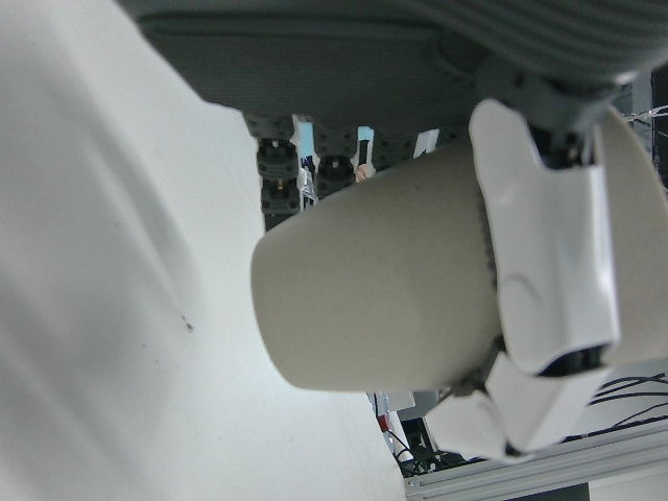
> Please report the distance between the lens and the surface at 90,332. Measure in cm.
17.1
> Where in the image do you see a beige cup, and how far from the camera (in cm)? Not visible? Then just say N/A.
385,282, 10.6 centimeters
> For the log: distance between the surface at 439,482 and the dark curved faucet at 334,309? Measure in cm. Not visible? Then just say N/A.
N/A
